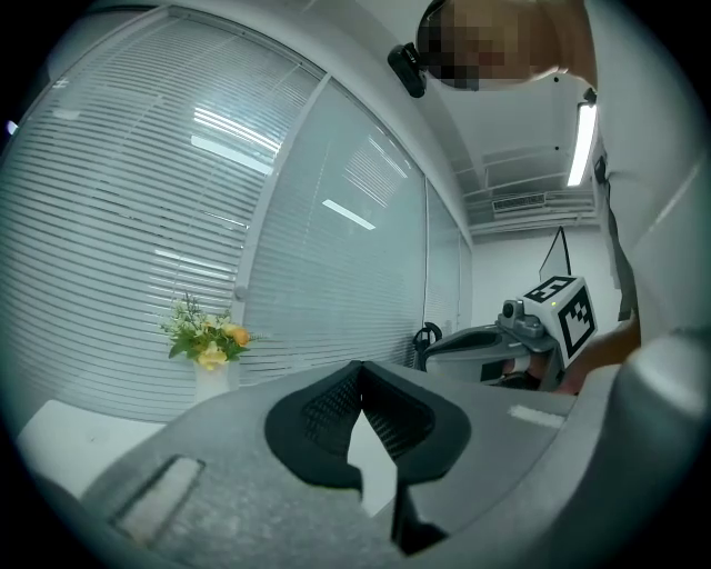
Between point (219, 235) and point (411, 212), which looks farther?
point (411, 212)

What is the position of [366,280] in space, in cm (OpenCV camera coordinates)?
(3.9, -0.9, 73.8)

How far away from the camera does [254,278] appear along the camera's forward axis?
426 millimetres

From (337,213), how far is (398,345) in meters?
0.757

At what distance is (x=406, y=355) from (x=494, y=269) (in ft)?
9.357

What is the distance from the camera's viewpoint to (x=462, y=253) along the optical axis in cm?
215.1

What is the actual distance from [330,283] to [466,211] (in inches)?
125.83

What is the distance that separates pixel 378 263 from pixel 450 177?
7.422ft

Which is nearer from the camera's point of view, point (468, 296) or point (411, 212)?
point (411, 212)

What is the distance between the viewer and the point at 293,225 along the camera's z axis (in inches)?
20.08

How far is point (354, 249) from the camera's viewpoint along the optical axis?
0.696 m

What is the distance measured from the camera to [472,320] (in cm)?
259.5

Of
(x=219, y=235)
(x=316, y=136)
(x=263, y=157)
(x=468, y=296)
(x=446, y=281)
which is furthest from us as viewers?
(x=468, y=296)

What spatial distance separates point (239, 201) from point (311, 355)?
53.2 cm

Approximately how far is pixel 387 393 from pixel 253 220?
1.652 feet

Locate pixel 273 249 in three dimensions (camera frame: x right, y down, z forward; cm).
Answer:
(-24.8, -9.9, 46.5)

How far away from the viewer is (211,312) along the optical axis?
33.5 cm

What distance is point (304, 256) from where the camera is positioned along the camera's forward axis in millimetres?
539

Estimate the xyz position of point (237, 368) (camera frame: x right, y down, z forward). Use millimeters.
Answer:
(-315, 226, 358)

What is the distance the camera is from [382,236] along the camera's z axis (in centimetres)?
83.0

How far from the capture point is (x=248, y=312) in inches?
16.14

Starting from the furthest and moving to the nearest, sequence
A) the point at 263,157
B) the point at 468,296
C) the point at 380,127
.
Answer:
the point at 468,296 > the point at 380,127 > the point at 263,157

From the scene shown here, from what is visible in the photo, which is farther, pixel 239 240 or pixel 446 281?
pixel 446 281
